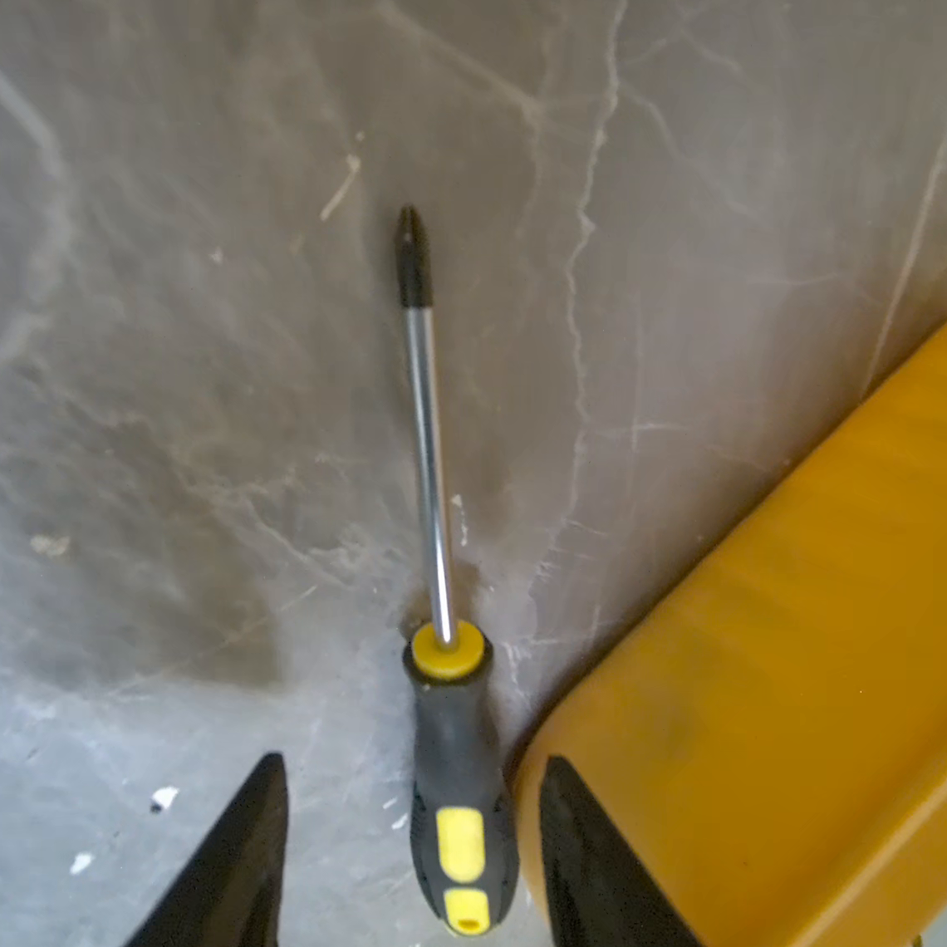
the black-and-yellow screwdriver at pixel (464, 841) along-axis offset from fingertips (centimetres): 1.1
fingertip-to-black-and-yellow screwdriver at pixel (464, 841) lateral offset (centimetres; use signs: + is left): -1.2
the black-and-yellow screwdriver at pixel (464, 841) height off gripper centerline, wrist view (centimetres; use signs: + is up): -3.3
